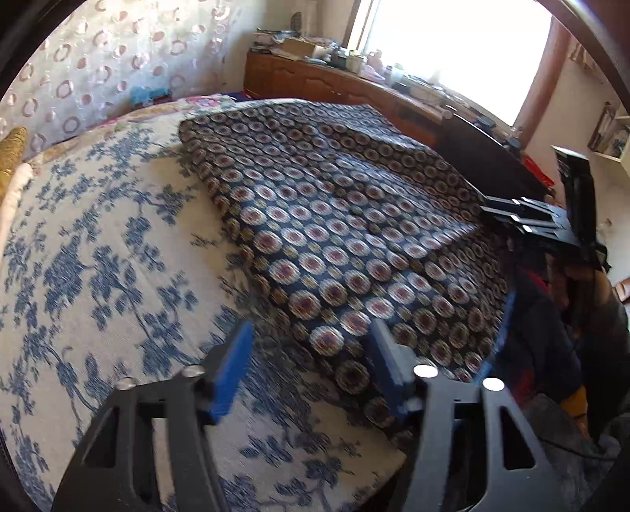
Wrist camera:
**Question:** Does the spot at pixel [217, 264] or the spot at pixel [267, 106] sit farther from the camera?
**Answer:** The spot at pixel [267, 106].

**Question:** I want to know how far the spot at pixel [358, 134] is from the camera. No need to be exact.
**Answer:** 270 mm.

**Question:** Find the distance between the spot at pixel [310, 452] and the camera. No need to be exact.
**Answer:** 102 mm.

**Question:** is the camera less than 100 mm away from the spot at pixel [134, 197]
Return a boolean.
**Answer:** False

